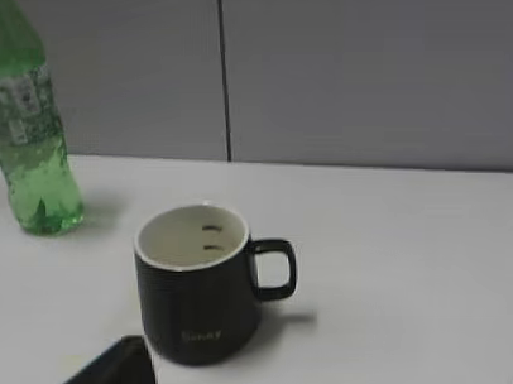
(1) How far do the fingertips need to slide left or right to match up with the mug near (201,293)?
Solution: 0.088 m left
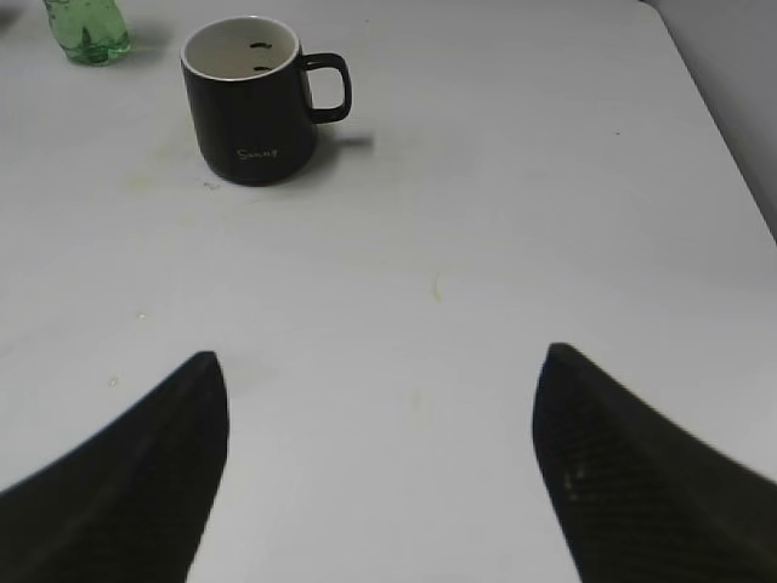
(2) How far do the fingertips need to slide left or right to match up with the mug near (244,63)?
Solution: 0.098 m left
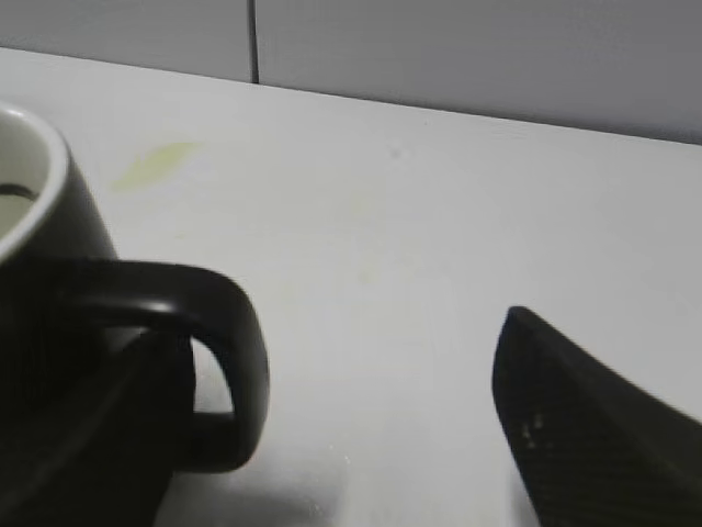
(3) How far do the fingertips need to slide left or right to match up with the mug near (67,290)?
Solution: 0.047 m left
